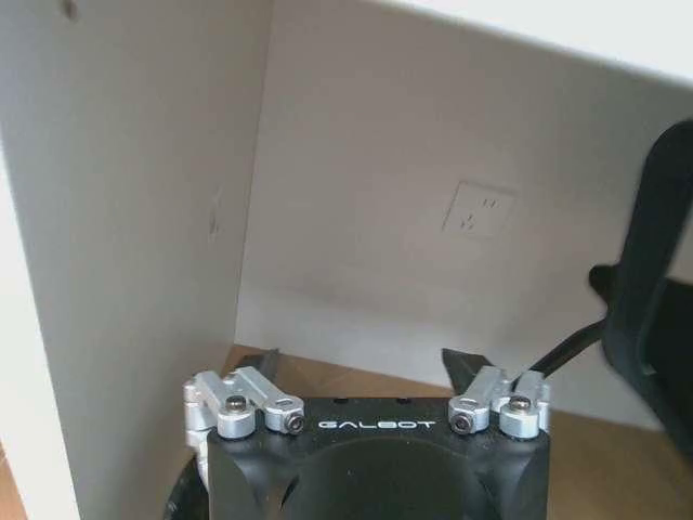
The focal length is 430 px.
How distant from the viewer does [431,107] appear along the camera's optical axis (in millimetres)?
520

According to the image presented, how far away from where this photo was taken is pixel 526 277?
0.639m

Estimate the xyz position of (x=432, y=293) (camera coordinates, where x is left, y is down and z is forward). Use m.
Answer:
(-0.140, 0.047, 0.657)

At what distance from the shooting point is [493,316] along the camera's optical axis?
0.673m

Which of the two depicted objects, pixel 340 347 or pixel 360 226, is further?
pixel 340 347

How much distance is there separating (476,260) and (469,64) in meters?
0.269

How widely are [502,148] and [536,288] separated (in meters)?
0.233

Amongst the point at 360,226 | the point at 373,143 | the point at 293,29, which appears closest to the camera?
the point at 293,29

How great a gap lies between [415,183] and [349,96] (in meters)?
0.141

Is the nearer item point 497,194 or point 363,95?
point 363,95

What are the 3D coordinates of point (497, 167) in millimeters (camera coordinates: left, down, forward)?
(-203, -125, 552)

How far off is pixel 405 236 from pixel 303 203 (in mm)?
152

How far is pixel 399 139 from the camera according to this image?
1.771 feet

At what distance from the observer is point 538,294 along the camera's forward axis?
2.140 feet

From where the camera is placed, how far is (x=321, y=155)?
0.557 meters

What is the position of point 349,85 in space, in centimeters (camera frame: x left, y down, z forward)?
(-0.9, -21.5, 51.2)

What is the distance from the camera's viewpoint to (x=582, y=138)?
1.757 ft

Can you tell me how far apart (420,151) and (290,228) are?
21.0cm

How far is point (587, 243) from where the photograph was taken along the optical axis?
607 mm

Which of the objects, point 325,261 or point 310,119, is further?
point 325,261

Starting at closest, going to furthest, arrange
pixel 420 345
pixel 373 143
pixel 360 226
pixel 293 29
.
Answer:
pixel 293 29 < pixel 373 143 < pixel 360 226 < pixel 420 345

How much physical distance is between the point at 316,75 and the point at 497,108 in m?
0.225

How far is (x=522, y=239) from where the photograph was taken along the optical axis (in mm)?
607
